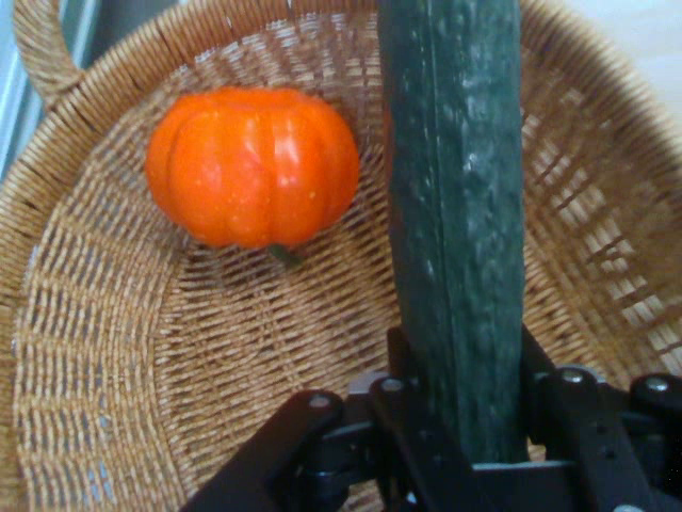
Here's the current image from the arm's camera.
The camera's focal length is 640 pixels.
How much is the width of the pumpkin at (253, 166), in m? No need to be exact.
0.08
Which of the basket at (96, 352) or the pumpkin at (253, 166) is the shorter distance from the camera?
pumpkin
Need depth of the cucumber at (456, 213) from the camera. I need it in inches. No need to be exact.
6
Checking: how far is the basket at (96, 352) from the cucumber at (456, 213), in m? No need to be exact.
0.20
